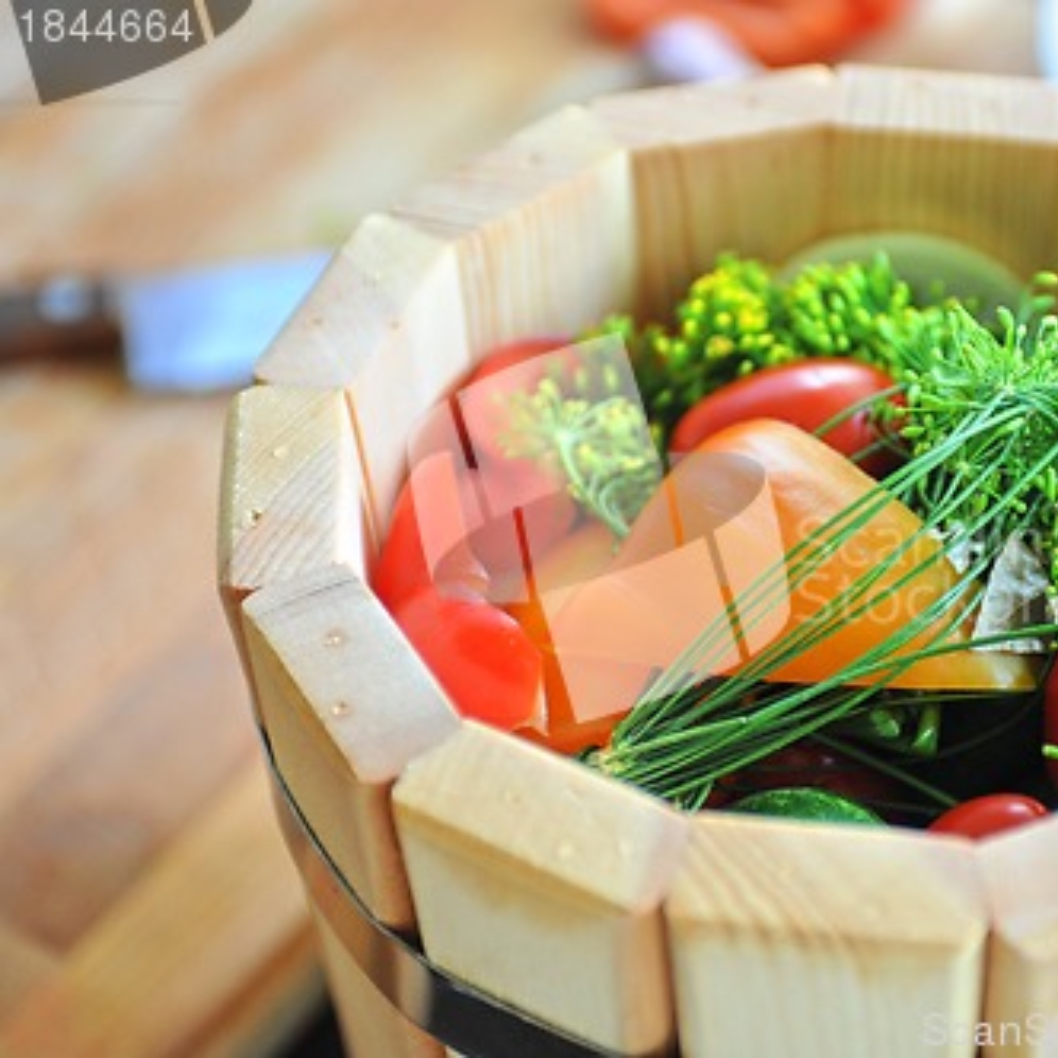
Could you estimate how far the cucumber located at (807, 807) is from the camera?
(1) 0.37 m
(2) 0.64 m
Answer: (2) 0.64 m
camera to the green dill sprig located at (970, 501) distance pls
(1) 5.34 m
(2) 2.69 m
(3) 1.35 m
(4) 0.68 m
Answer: (4) 0.68 m
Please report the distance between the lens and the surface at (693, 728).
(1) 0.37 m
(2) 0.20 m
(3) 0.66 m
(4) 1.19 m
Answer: (3) 0.66 m
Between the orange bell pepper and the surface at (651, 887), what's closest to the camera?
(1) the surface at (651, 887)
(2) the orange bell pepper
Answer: (1) the surface at (651, 887)
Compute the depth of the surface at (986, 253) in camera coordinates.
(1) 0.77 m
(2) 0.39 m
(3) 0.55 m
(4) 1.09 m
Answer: (1) 0.77 m
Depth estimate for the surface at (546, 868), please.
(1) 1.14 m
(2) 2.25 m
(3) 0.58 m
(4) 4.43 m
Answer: (3) 0.58 m
